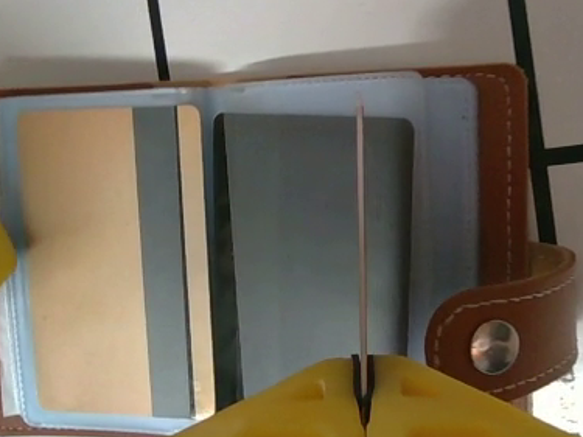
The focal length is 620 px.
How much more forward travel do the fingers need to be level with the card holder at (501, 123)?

59 millimetres more.

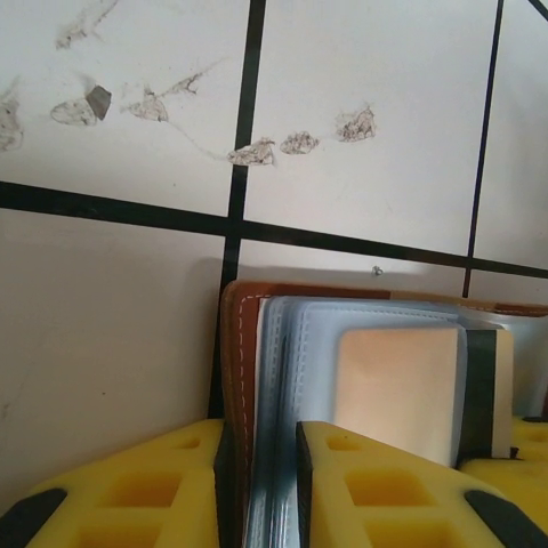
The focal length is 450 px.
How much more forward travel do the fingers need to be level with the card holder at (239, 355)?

6 millimetres more.

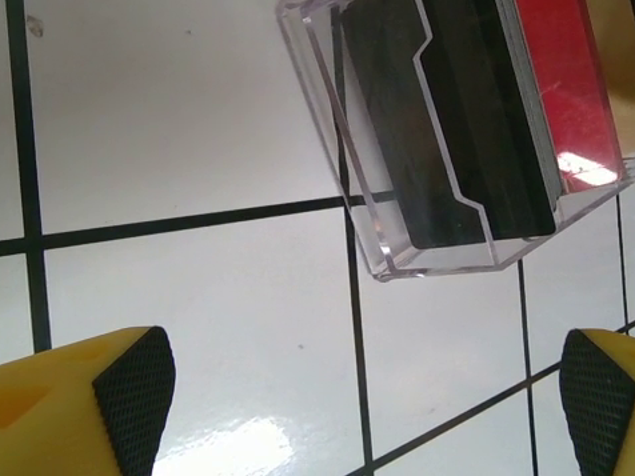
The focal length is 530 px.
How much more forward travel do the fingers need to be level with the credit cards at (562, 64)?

106 millimetres more.

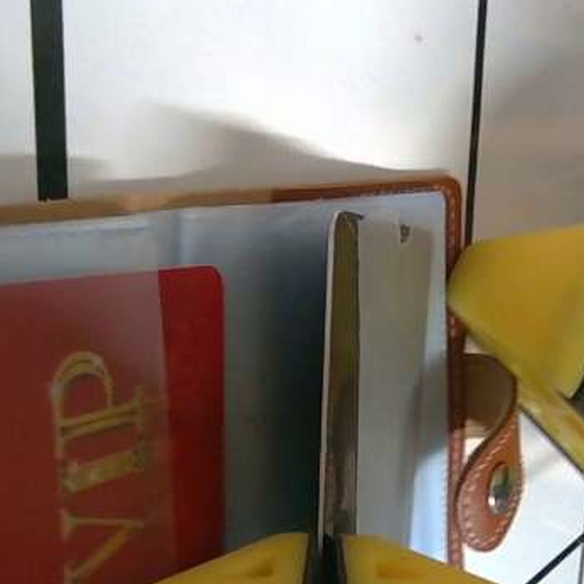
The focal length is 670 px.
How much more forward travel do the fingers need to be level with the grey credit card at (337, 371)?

17 millimetres more.

